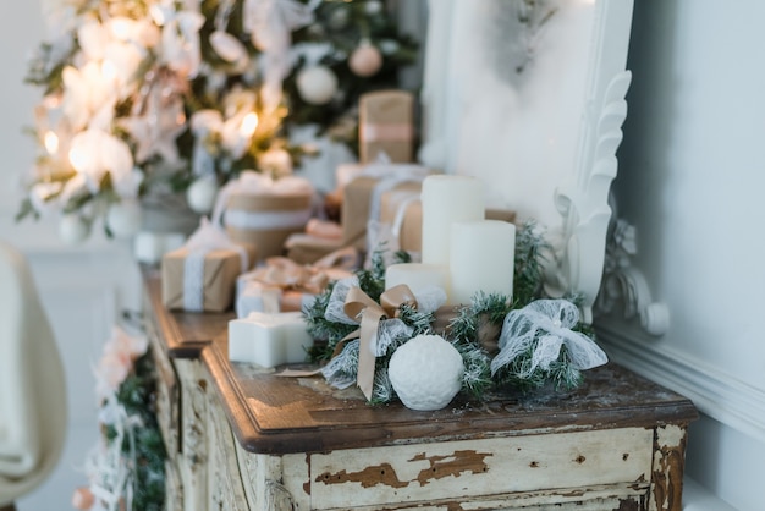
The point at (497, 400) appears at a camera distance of 148 centimetres.
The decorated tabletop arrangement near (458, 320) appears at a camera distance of 150 centimetres.
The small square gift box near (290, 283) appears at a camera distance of 186 centimetres.
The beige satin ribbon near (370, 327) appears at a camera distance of 148 centimetres.
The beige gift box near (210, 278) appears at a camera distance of 198 centimetres.
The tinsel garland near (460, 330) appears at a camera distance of 150 centimetres.
